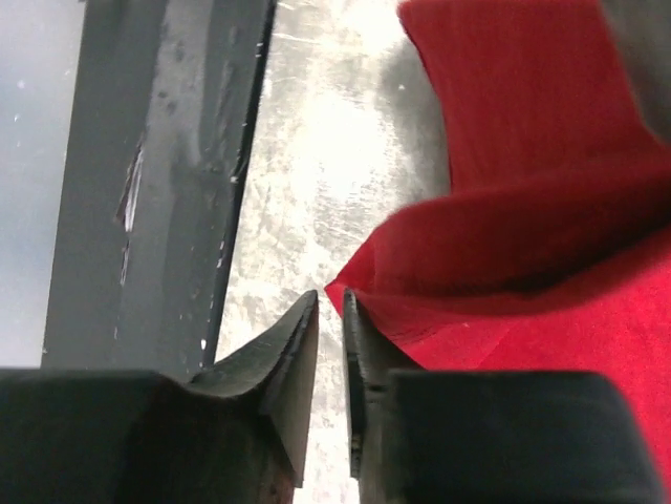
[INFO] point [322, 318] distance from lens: 24.2 centimeters
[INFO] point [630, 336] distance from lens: 20.8 centimeters
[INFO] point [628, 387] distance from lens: 3.3 centimeters
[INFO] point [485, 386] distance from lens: 3.3 centimeters
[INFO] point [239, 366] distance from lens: 8.0 centimeters
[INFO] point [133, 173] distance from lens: 25.7 centimeters
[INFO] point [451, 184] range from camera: 22.2 centimeters
